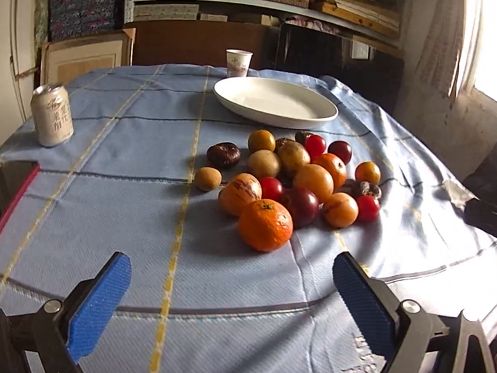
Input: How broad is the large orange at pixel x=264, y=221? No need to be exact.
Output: Somewhere near 4 cm.
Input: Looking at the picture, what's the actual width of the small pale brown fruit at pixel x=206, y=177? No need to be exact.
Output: About 3 cm, judging by the image.
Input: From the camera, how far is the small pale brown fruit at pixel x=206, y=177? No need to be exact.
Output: 26 cm or so.
